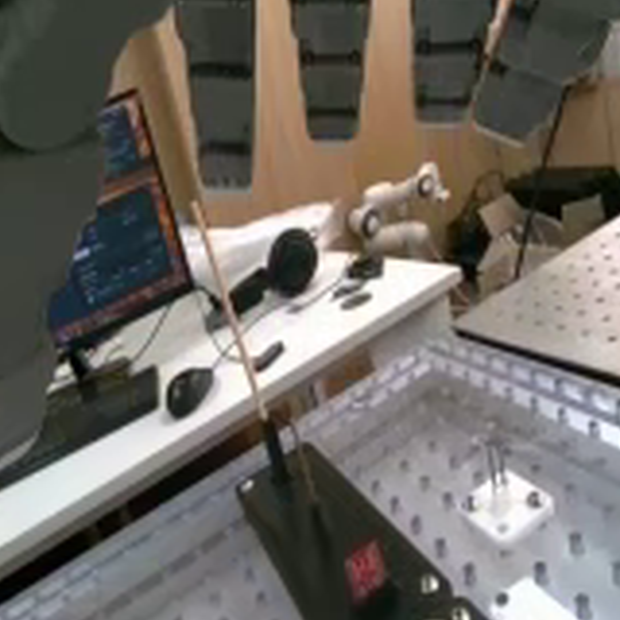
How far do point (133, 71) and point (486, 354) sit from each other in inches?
96.58

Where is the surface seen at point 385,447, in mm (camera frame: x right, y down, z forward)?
(57, 79, 406)

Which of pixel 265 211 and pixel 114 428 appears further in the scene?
pixel 265 211

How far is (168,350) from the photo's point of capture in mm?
1082

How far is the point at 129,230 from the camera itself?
39.52 inches

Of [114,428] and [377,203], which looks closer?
[114,428]

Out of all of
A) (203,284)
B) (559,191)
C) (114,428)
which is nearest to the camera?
(114,428)

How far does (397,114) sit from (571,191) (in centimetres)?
109.4

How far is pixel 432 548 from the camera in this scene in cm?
30.4

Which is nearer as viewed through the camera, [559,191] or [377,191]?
[559,191]

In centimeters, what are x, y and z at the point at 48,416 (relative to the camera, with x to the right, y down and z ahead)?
(-47.6, 14.6, 94.1)

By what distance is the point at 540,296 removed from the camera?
0.534 m

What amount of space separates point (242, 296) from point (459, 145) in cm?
240.3

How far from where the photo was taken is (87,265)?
98.6 cm

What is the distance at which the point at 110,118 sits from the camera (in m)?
0.992

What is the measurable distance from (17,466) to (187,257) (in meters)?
0.450

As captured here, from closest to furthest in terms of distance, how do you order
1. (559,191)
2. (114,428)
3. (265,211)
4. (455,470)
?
(455,470)
(114,428)
(559,191)
(265,211)

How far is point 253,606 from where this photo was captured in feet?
1.025

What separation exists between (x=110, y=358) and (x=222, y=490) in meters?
0.797

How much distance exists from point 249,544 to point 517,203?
2.496 meters

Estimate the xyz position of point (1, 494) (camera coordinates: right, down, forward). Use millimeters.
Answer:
(-461, 208, 770)

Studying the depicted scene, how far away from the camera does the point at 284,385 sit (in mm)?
774

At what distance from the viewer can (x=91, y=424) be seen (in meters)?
0.829
